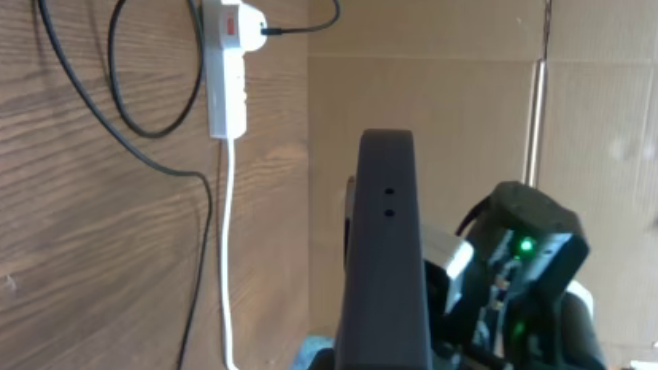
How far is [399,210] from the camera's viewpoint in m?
0.099

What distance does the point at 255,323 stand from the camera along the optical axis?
31.05 inches

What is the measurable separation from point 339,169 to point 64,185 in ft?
2.239

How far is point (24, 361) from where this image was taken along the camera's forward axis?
1.177 ft

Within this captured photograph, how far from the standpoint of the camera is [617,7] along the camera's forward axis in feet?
2.849

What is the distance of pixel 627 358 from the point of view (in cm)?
101.1

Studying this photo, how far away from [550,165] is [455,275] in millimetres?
791

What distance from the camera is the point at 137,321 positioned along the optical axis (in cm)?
48.9

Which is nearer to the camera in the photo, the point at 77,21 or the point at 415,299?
the point at 415,299

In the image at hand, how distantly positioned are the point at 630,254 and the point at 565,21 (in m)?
0.462

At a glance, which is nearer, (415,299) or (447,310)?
(415,299)

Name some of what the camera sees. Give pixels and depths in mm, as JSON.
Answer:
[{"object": "socket", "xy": [226, 50], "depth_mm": 592}, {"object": "charger", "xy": [110, 57], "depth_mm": 428}, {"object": "plug", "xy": [256, 24], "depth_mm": 593}, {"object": "phone", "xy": [382, 256], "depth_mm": 90}]

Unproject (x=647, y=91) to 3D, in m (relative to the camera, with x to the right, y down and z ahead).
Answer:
(0.570, -0.168, 0.888)

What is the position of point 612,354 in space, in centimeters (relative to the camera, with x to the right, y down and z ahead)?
(58.2, 34.9, 101.5)

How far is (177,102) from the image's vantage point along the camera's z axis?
0.544 meters

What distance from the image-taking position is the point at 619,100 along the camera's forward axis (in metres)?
0.901

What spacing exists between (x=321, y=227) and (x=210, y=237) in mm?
459

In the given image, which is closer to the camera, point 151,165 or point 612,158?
point 151,165
